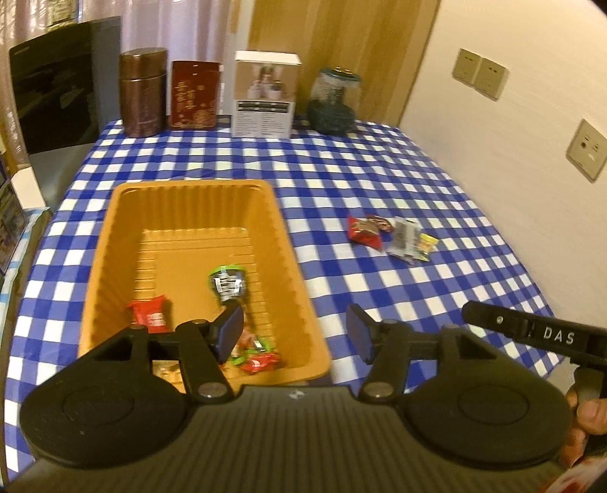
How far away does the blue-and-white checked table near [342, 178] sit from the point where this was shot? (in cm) 54.6
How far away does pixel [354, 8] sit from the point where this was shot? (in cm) 53.0
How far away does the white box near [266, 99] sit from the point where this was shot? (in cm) 54.5
